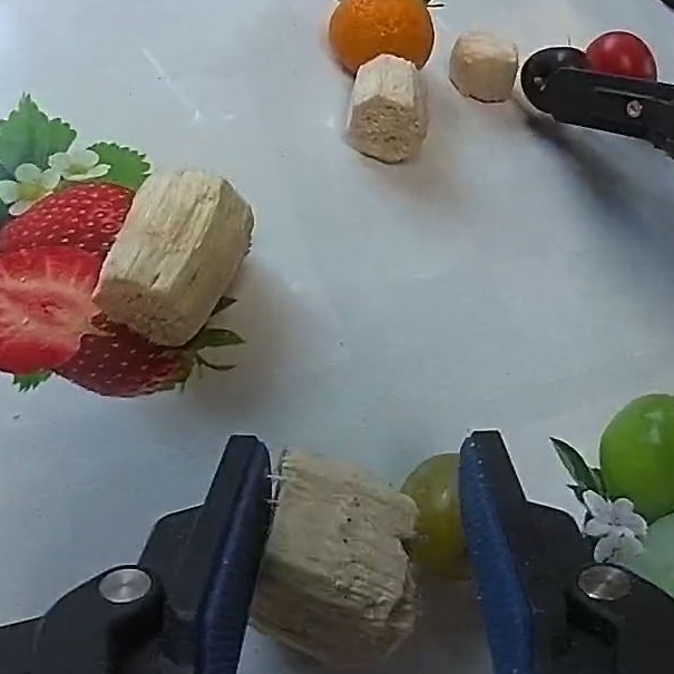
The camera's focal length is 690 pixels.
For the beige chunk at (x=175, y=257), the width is 26 mm.
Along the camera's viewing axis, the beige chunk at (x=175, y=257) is 138 mm out.
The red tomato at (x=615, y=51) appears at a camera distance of 255 mm.
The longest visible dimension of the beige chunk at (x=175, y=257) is 38 mm.
